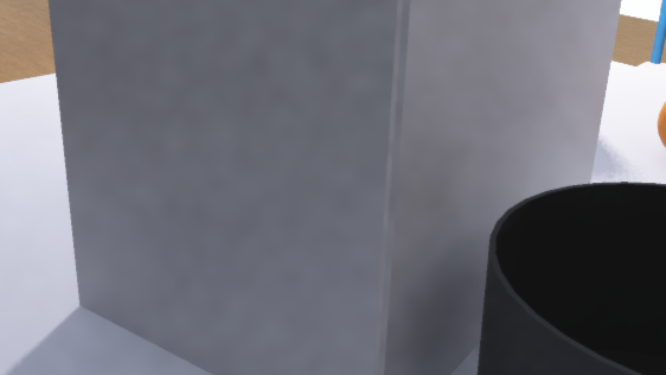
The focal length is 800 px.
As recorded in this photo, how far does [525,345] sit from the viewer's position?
340mm

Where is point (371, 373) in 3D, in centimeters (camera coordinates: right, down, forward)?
(1.9, 9.1, 39.7)

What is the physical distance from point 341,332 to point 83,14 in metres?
0.221

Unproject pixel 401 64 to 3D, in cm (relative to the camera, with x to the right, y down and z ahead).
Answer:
(2.8, -5.1, 33.4)

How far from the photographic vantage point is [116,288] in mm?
501

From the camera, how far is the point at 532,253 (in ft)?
1.481

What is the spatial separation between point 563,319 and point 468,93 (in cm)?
17.2

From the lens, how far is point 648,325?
1.613 feet

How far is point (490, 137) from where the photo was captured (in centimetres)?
43.3

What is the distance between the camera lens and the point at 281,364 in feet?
1.423

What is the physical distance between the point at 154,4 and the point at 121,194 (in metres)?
0.122

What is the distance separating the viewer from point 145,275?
47.9cm

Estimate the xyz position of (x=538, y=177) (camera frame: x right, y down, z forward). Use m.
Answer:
(0.133, -0.007, 0.523)

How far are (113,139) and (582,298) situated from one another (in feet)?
0.957

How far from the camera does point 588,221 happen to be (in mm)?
464

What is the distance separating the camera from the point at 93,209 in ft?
1.601
